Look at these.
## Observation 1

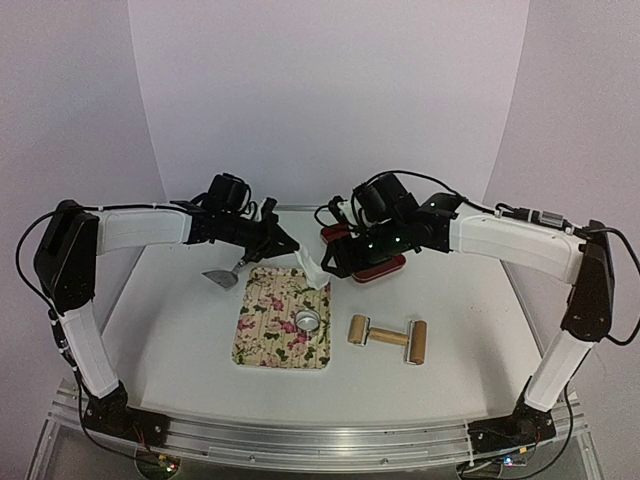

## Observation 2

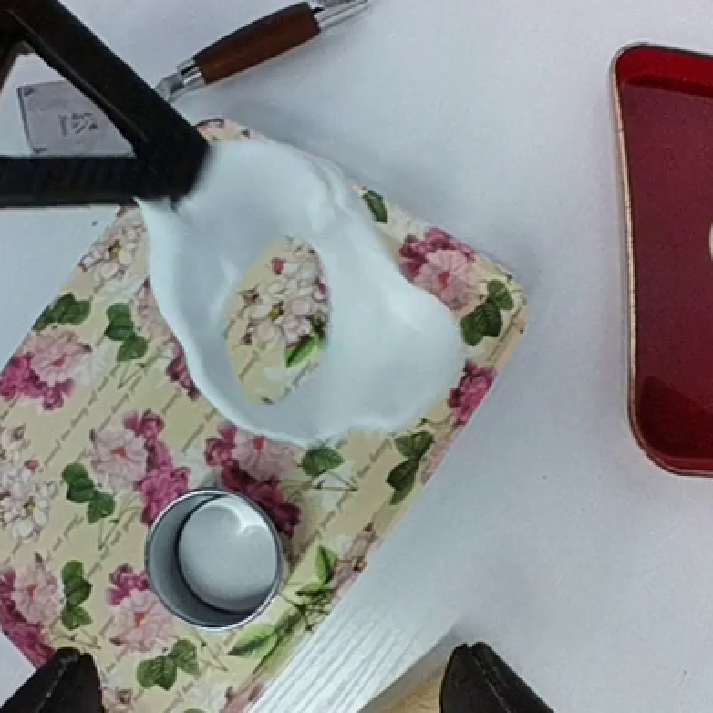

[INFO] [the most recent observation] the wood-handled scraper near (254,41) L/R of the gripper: Left
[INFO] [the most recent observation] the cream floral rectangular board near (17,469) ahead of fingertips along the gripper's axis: 0.202 meters
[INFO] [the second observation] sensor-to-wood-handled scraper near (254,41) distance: 0.340 meters
